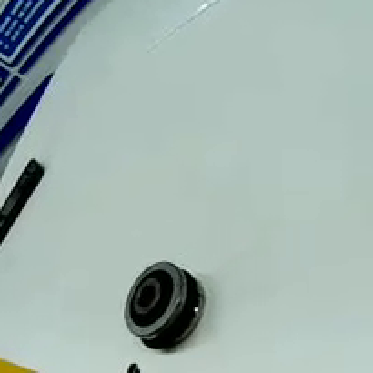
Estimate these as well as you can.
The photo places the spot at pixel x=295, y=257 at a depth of 16.5 cm.
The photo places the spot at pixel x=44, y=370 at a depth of 25.3 cm.
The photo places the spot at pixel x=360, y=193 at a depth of 15.8 cm.
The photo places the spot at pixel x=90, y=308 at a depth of 25.7 cm.
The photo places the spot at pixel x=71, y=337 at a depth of 25.1 cm.
